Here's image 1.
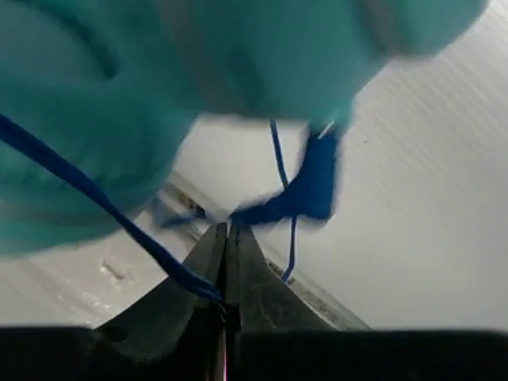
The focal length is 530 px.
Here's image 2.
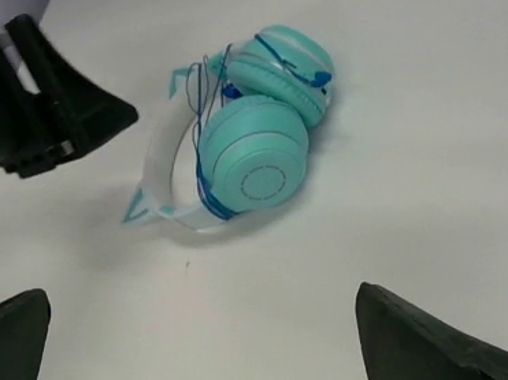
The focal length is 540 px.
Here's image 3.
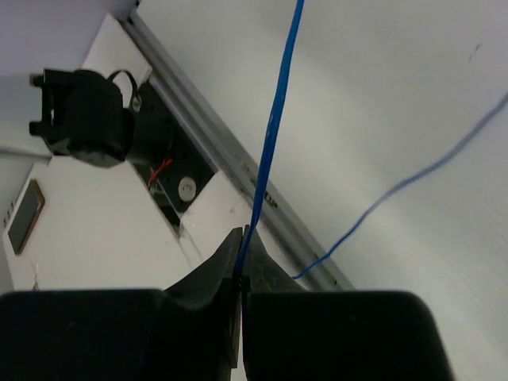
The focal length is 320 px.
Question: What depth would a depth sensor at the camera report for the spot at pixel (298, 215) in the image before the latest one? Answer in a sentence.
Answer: It's about 0.418 metres away.

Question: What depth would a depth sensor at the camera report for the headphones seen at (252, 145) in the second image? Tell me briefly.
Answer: Looks like 0.378 metres.

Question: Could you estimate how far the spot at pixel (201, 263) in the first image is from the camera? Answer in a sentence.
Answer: It's about 0.108 metres away.

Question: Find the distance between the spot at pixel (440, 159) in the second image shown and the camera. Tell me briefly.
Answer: 0.379 metres, roughly.

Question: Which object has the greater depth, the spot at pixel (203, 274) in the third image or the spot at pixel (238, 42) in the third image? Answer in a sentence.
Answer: My answer is the spot at pixel (238, 42) in the third image.

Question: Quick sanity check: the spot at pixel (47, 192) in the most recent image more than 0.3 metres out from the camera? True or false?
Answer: True.

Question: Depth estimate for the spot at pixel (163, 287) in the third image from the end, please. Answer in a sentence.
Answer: It's 0.095 metres away.

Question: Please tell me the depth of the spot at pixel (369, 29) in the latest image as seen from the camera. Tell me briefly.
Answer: Roughly 0.265 metres from the viewpoint.

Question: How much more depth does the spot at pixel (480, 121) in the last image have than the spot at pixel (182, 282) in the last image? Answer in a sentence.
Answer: That's about 0.131 metres.

